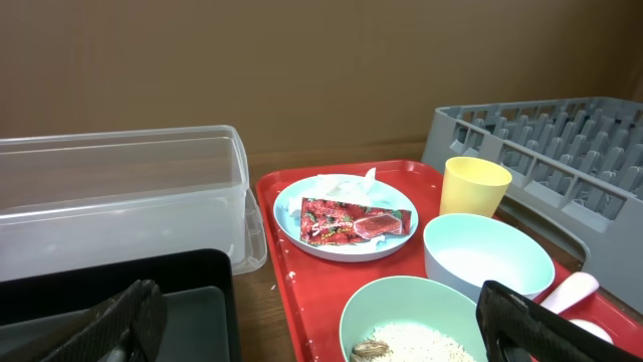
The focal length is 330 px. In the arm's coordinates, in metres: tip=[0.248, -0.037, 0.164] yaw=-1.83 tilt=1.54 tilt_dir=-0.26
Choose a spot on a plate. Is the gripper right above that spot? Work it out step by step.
Plate: at (363, 251)
Spot straight below the gripper: below the picture
Offset right in the picture ≈ 0.053 m
Offset up in the picture ≈ 0.221 m
Picture right, in the arm's axes = (cos(yaw), sin(yaw)) = (cos(-1.83), sin(-1.83)) = (-0.256, -0.967)
Picture up, in the arm's axes = (-sin(yaw), cos(yaw)) = (0.967, -0.256)
Move = offset right · picture right + offset up · picture up = 0.053 · (-0.256, -0.967) + 0.221 · (0.967, -0.256) = (0.200, -0.108) m
Target = tip + move = (0.248, -0.037) + (0.200, -0.108) = (0.448, -0.145) m
Length of the move = √(0.200² + (-0.108)²) = 0.227 m
Lined up (within 0.02 m)? 0.227 ≥ 0.02, so no
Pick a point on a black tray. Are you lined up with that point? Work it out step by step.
Black tray: at (191, 275)
Spot straight below the gripper: below the picture
Offset right in the picture ≈ -0.120 m
Offset up in the picture ≈ 0.167 m
Picture right, in the arm's axes = (cos(yaw), sin(yaw)) = (cos(-1.83), sin(-1.83)) = (-0.256, -0.967)
Picture up, in the arm's axes = (-sin(yaw), cos(yaw)) = (0.967, -0.256)
Move = offset right · picture right + offset up · picture up = -0.120 · (-0.256, -0.967) + 0.167 · (0.967, -0.256) = (0.192, 0.073) m
Target = tip + move = (0.248, -0.037) + (0.192, 0.073) = (0.440, 0.036) m
Length of the move = √(0.192² + 0.073²) = 0.205 m
Lined up (within 0.02 m)? 0.205 ≥ 0.02, so no
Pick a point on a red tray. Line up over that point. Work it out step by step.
Red tray: at (319, 282)
Spot straight below the gripper: below the picture
Offset right in the picture ≈ 0.005 m
Offset up in the picture ≈ 0.180 m
Picture right, in the arm's axes = (cos(yaw), sin(yaw)) = (cos(-1.83), sin(-1.83)) = (-0.256, -0.967)
Picture up, in the arm's axes = (-sin(yaw), cos(yaw)) = (0.967, -0.256)
Move = offset right · picture right + offset up · picture up = 0.005 · (-0.256, -0.967) + 0.180 · (0.967, -0.256) = (0.173, -0.051) m
Target = tip + move = (0.248, -0.037) + (0.173, -0.051) = (0.421, -0.088) m
Length of the move = √(0.173² + (-0.051)²) = 0.180 m
Already lined up (within 0.02 m)? 0.180 ≥ 0.02, so no
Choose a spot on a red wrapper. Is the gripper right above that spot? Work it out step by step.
Red wrapper: at (338, 222)
Spot straight below the gripper: below the picture
Offset right in the picture ≈ 0.024 m
Offset up in the picture ≈ 0.248 m
Picture right, in the arm's axes = (cos(yaw), sin(yaw)) = (cos(-1.83), sin(-1.83)) = (-0.256, -0.967)
Picture up, in the arm's axes = (-sin(yaw), cos(yaw)) = (0.967, -0.256)
Move = offset right · picture right + offset up · picture up = 0.024 · (-0.256, -0.967) + 0.248 · (0.967, -0.256) = (0.234, -0.087) m
Target = tip + move = (0.248, -0.037) + (0.234, -0.087) = (0.482, -0.124) m
Length of the move = √(0.234² + (-0.087)²) = 0.250 m
Lined up (within 0.02 m)? 0.250 ≥ 0.02, so no
